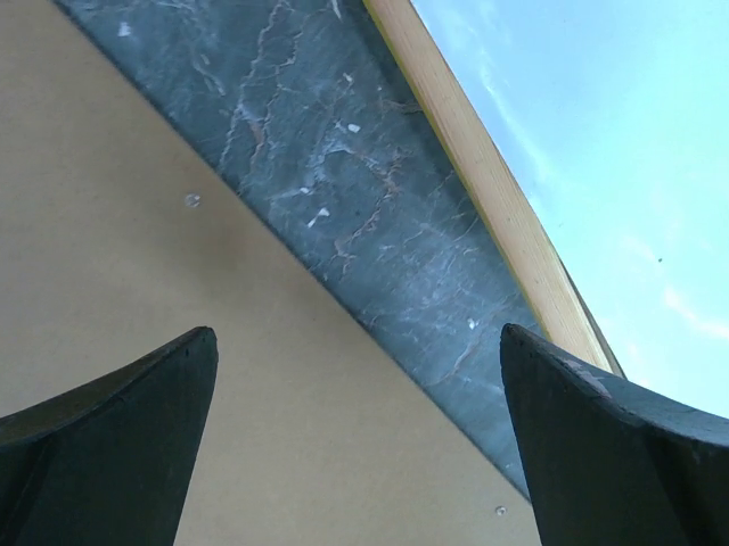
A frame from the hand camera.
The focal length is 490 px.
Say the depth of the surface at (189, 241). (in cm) 17.8 cm
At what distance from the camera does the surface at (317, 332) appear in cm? 19.6 cm
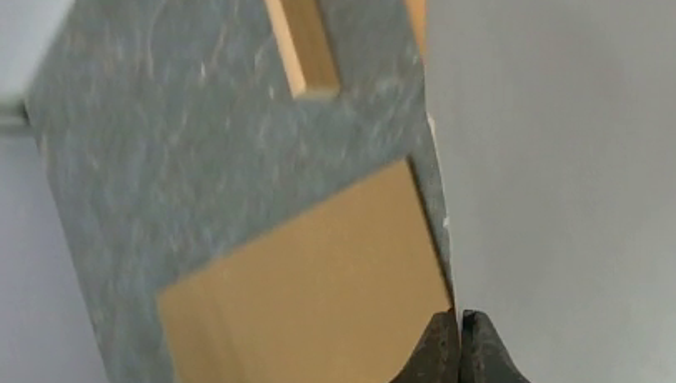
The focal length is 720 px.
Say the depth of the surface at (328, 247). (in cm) 41.6 cm
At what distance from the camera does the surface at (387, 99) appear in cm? 37.1 cm
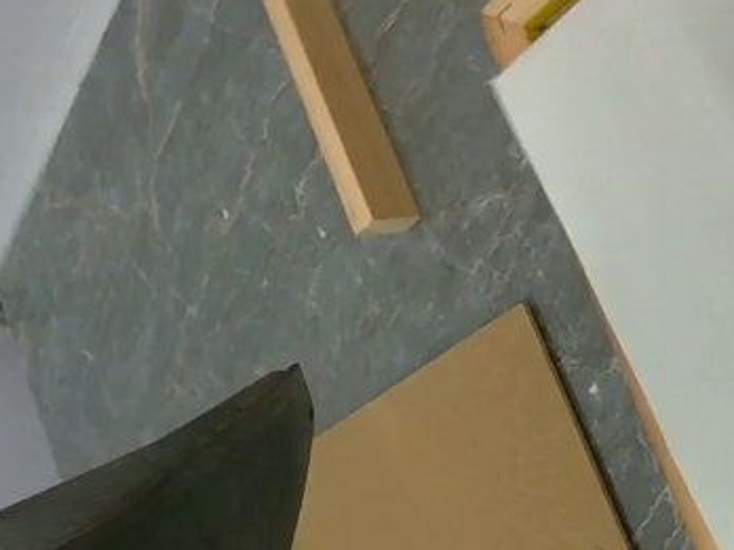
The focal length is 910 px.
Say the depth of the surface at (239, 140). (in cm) 45.1 cm
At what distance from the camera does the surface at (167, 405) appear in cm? 53.6 cm
